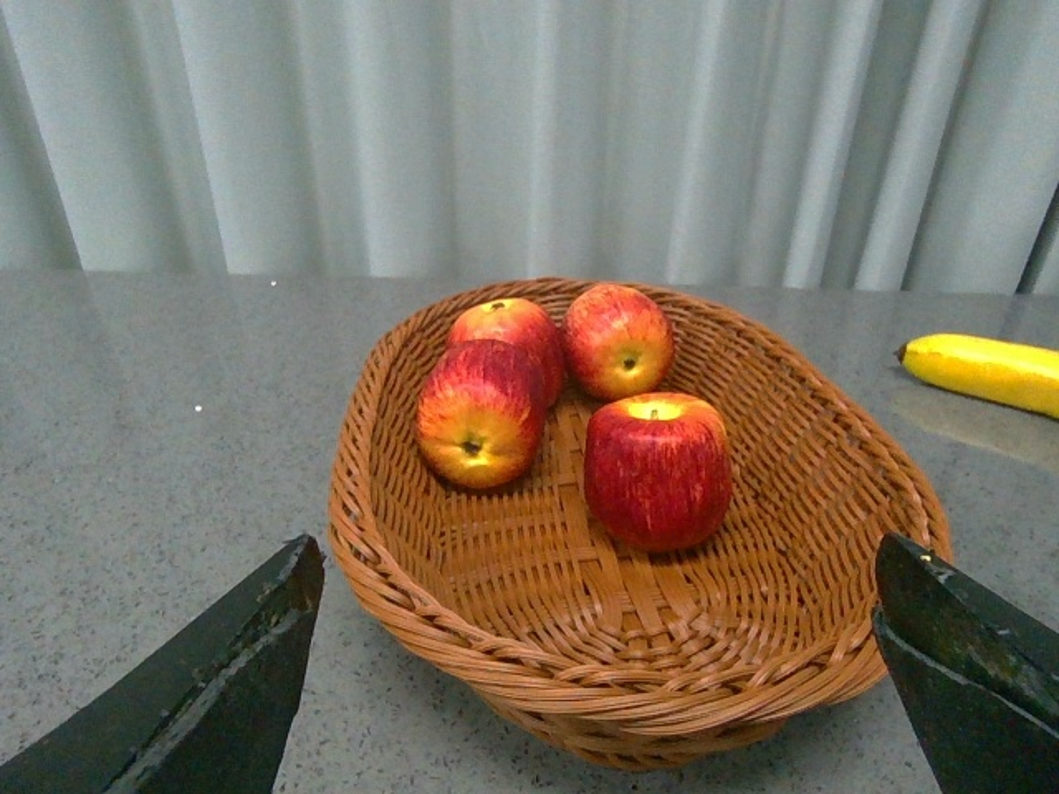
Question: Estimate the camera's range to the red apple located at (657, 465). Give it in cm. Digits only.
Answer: 26.8

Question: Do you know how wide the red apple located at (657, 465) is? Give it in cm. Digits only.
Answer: 6.2

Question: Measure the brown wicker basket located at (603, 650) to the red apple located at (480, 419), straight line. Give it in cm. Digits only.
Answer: 11.7

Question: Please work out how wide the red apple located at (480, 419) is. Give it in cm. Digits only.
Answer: 6.2

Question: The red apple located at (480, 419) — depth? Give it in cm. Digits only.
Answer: 31.1

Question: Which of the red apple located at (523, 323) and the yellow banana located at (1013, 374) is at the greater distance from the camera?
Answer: yellow banana

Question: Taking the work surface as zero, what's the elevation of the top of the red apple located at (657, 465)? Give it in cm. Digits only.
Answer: 7.8

